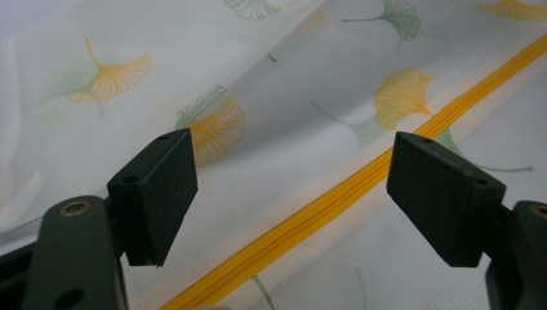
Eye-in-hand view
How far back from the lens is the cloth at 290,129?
6.6 inches

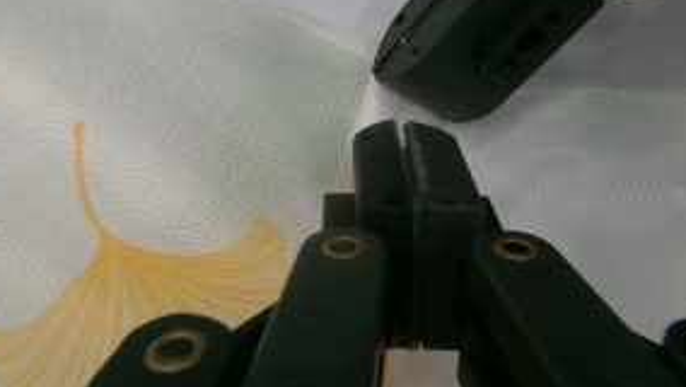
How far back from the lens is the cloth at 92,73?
4.8 inches

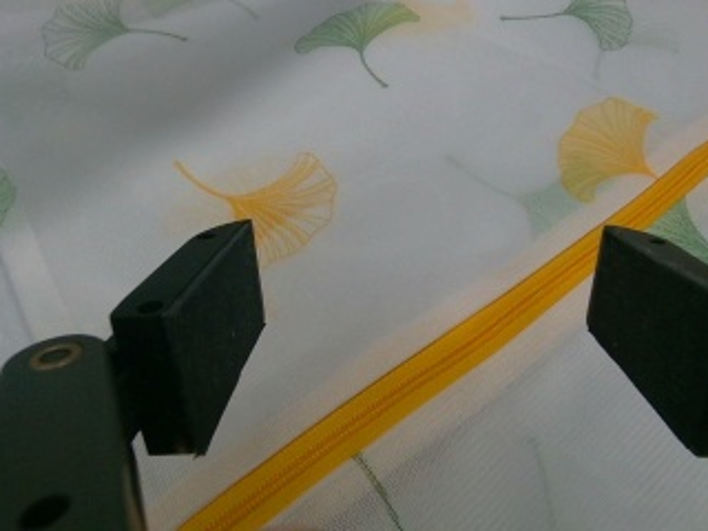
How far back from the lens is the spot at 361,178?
6.8 inches

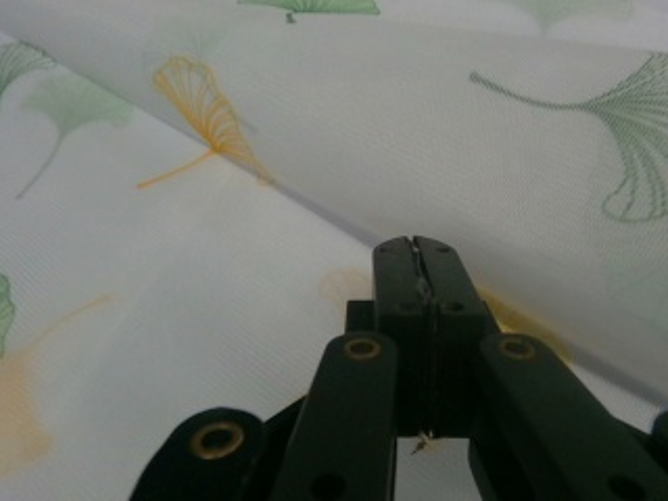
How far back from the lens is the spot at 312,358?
5.2 inches

